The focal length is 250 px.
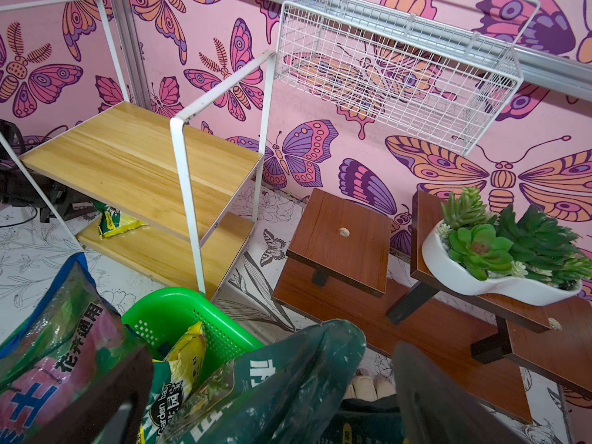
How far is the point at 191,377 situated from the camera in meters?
0.293

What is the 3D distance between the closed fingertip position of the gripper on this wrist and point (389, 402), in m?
0.134

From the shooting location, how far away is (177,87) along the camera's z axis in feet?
2.133

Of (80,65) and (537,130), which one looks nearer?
(537,130)

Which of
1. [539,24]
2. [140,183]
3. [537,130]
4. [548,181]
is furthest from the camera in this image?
[548,181]

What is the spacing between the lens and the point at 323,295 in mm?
510

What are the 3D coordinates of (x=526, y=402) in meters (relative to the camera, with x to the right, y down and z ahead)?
(0.398, 0.292, 0.479)

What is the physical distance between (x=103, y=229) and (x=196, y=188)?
0.821ft

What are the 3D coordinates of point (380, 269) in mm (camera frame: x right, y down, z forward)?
(125, 66, 387)

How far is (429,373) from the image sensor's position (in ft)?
0.273

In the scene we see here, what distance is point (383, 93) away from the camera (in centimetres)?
47.6

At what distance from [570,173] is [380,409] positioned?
50.3 centimetres

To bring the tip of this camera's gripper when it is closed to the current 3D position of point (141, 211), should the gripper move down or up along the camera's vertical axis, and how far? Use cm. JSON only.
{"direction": "up", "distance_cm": 6.1}

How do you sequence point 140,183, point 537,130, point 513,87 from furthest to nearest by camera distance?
point 537,130, point 140,183, point 513,87

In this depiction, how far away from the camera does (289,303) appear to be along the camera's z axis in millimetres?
483

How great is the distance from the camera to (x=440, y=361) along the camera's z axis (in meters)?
0.486

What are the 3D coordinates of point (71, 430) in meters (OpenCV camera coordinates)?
(-0.054, 0.047, 0.056)

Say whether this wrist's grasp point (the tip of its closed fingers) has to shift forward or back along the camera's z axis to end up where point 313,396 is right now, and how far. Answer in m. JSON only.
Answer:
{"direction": "forward", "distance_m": 0.056}

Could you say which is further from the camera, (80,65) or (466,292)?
(80,65)

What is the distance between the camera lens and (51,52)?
492 millimetres

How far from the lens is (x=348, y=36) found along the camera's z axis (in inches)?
17.37

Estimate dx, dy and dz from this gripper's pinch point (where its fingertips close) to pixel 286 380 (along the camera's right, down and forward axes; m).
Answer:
(0.002, 0.041, 0.058)

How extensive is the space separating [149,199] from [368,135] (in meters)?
0.432

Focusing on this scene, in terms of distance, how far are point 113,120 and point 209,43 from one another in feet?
0.954

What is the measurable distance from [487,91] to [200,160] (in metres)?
0.458

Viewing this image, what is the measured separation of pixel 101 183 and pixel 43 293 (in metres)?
0.262
